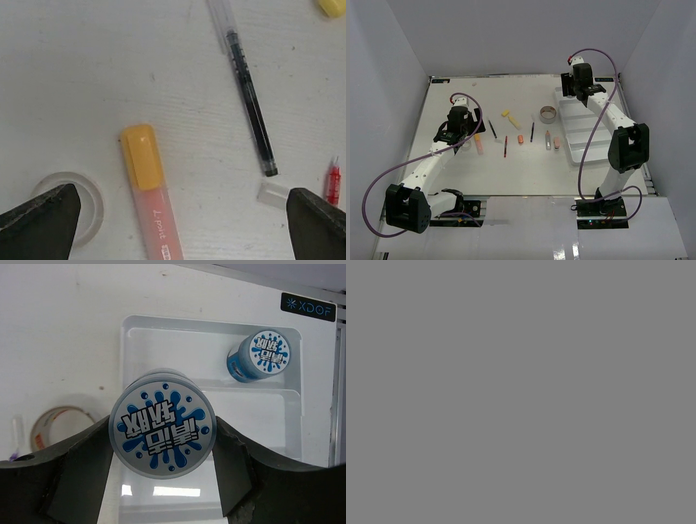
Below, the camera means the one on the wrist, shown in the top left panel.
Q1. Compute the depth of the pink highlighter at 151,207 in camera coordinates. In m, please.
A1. 0.267 m, roughly.

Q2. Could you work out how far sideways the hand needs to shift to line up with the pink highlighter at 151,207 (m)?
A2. That's 0.025 m to the left.

